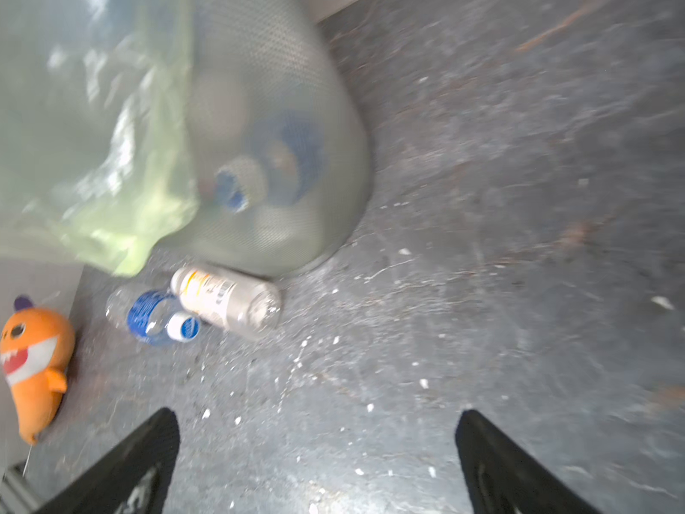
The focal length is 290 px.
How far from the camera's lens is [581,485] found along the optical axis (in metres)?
0.186

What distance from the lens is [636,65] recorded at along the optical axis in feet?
0.761

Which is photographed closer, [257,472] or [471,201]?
[471,201]

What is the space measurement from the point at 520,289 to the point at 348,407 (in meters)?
0.166

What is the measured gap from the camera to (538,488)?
0.065 m

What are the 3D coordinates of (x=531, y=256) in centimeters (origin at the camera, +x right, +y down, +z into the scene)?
(13.9, 0.0, 22.8)

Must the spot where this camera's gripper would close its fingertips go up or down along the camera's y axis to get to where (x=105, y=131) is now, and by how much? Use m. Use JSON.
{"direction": "up", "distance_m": 0.093}

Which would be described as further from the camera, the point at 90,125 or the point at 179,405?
the point at 179,405

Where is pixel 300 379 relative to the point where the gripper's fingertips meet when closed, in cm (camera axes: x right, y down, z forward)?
(-3.4, 6.4, 19.1)

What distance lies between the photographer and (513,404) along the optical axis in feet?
0.688

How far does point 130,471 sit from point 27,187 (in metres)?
0.099

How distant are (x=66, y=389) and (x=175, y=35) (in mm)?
671

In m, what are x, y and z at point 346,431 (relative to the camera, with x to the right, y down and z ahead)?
(0.002, 0.142, 0.253)

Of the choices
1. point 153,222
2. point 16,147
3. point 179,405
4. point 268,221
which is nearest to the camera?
point 16,147

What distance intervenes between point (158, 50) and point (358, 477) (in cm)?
29.0

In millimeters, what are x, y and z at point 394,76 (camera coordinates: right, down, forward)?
(57, -191, 331)

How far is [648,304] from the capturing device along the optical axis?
0.195 metres

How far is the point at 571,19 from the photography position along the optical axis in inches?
10.29

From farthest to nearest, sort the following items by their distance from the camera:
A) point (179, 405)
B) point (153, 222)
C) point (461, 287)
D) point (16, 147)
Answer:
point (179, 405) → point (461, 287) → point (153, 222) → point (16, 147)

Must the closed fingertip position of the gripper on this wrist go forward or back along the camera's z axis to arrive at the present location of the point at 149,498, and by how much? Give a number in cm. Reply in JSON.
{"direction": "back", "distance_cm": 1.9}

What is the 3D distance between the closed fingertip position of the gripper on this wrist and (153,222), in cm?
10.5

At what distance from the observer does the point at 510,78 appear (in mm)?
271

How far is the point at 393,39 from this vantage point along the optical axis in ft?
1.135

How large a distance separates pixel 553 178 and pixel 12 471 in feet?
3.198

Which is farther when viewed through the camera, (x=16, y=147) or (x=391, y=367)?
(x=391, y=367)

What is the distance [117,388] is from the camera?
42.0 centimetres

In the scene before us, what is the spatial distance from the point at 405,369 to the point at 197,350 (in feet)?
0.880
